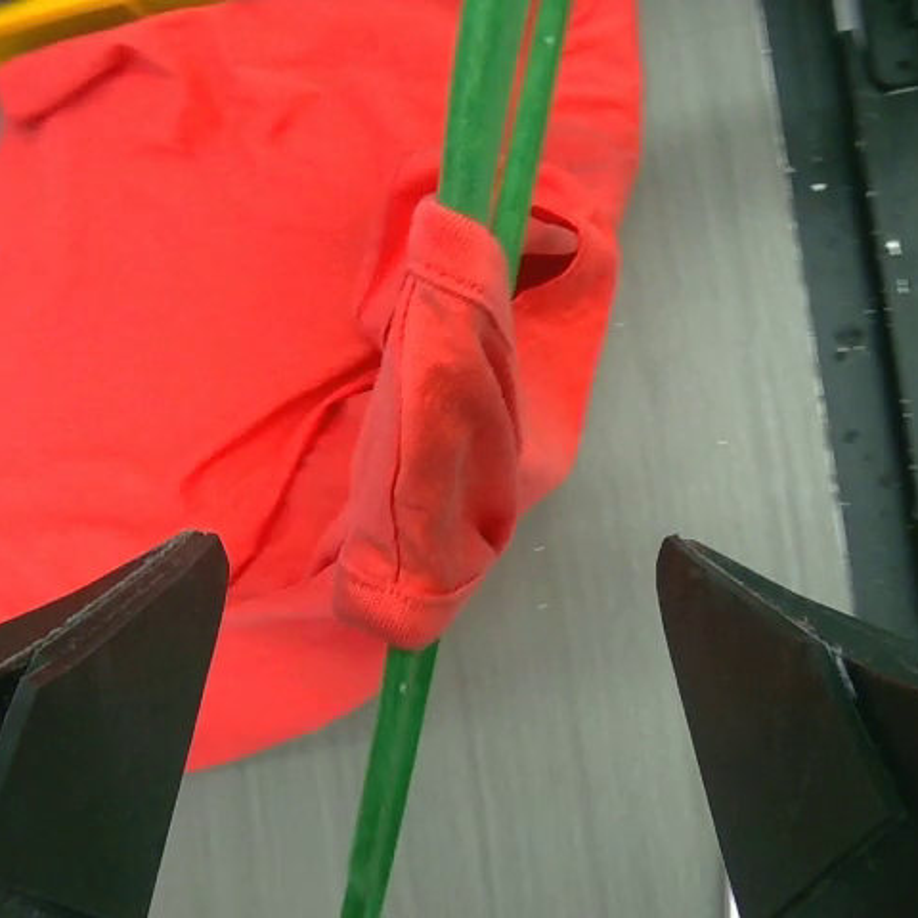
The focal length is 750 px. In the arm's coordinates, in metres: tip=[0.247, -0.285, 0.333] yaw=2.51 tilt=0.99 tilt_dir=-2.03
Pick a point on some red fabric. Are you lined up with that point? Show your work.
Red fabric: pixel (222, 324)
Where the gripper would land if it went straight down: (572, 538)
Gap right in the picture ≈ -0.229 m
Gap up in the picture ≈ 0.141 m
Picture right, in the arm's axes = (cos(yaw), sin(yaw)) = (cos(2.51), sin(2.51)) = (-0.807, 0.590)
Picture up, in the arm's axes = (-sin(yaw), cos(yaw)) = (-0.590, -0.807)
Move = gap right · picture right + gap up · picture up = -0.229 · (-0.807, 0.590) + 0.141 · (-0.590, -0.807) = (0.102, -0.249) m
Goal = tip + move = (0.247, -0.285) + (0.102, -0.249) = (0.349, -0.534) m
Length of the move = √(0.102² + (-0.249)²) = 0.269 m
Lined up (within 0.02 m)? 0.269 ≥ 0.02, so no
